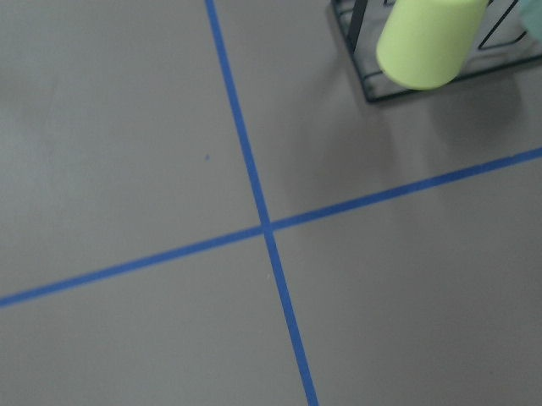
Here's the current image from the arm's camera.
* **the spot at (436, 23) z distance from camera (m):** 0.278
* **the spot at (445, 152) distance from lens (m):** 0.419
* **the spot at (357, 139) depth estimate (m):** 0.426
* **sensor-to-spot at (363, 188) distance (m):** 0.418
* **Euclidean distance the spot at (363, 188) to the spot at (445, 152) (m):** 0.096
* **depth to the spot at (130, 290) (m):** 0.416
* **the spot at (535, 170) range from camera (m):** 0.411
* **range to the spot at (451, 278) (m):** 0.401
